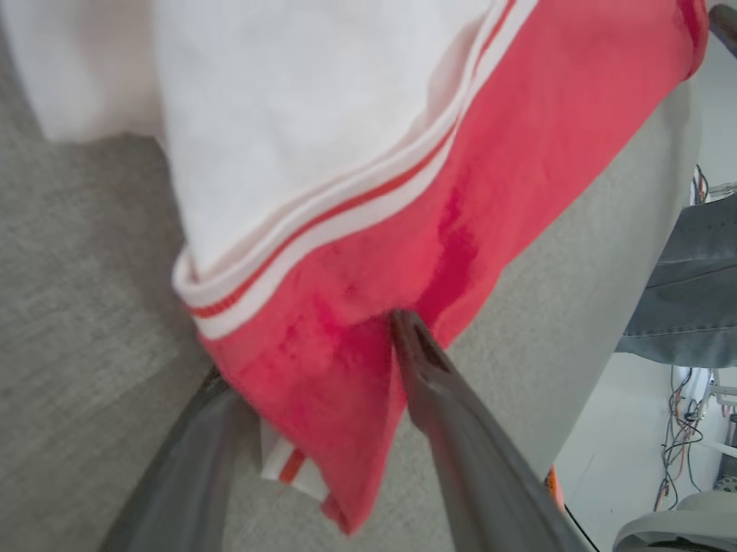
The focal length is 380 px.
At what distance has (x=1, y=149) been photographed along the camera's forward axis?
0.059m

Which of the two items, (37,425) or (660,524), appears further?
(660,524)

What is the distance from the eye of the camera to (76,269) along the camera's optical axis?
6.7 cm

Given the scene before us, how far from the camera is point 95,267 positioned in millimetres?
68

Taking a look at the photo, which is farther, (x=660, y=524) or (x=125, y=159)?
(x=660, y=524)

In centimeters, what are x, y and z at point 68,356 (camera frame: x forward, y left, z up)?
(6.7, 5.8, -1.6)

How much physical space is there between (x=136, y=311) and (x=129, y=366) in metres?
0.011

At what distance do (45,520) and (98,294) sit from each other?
0.046 meters

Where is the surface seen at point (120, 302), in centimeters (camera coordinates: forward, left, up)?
(7.1, 5.0, -0.5)

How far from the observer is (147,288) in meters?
0.074

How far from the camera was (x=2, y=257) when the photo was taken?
0.060 m

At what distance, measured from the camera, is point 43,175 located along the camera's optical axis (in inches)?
2.47

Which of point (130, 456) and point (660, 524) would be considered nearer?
point (130, 456)

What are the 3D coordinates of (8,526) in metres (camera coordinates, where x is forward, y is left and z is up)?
(0.063, 0.068, -0.048)

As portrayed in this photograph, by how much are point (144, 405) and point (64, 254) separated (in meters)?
0.035

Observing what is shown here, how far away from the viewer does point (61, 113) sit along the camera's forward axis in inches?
2.50

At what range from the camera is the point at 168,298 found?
76 mm

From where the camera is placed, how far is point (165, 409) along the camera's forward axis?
0.077 metres

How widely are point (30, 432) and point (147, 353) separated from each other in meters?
0.025

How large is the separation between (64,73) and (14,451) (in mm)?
72
